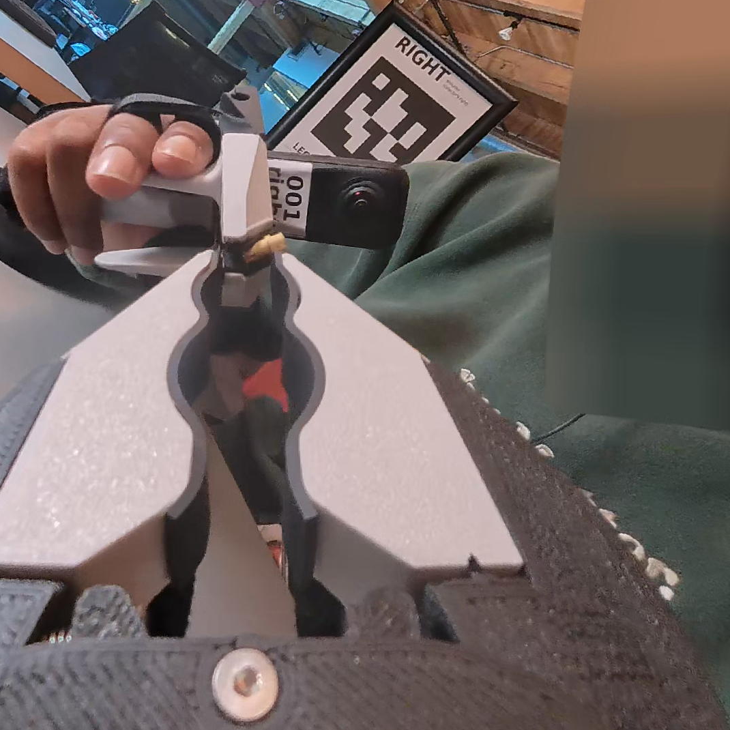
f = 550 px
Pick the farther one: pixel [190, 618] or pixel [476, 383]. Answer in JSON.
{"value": "pixel [476, 383]"}
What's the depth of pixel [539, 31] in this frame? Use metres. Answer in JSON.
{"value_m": 4.900}
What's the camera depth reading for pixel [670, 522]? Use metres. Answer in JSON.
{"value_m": 0.278}
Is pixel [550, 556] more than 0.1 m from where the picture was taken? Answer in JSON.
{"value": false}
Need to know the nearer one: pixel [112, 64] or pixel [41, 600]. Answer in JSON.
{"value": "pixel [41, 600]"}
